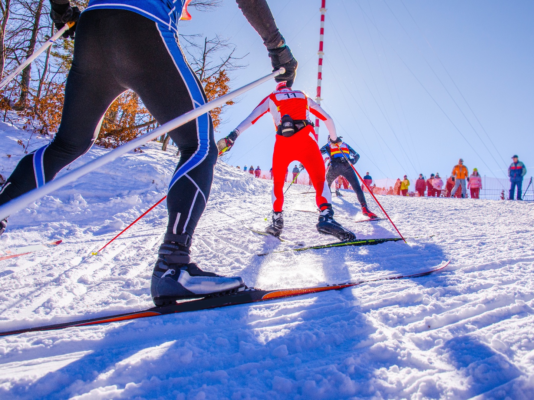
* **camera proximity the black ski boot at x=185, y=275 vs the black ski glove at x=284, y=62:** the black ski boot
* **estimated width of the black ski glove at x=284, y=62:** 4.3 in
